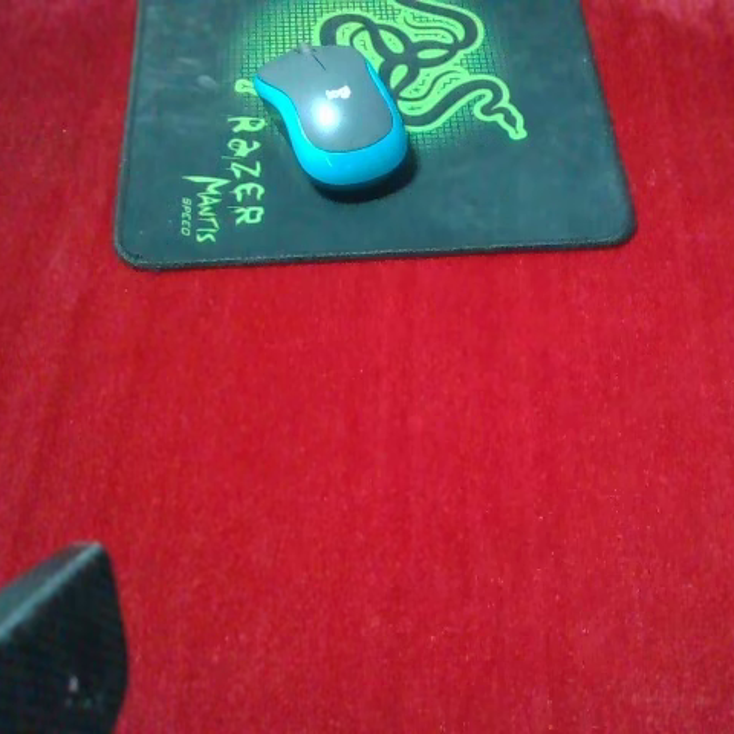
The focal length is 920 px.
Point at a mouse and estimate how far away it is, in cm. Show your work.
Position in the image: (343, 121)
Edge pixels: (291, 141), (386, 85)
Span in the image = sqrt((386 - 291)**2 + (141 - 85)**2) = 110 px
Real span ~ 5.4 cm
Depth = focal length * real span / span in the image = 920 * 5.4 / 110 = 45.2 cm
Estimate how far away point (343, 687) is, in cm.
33.2
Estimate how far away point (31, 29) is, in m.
0.502
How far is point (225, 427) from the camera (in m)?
0.383
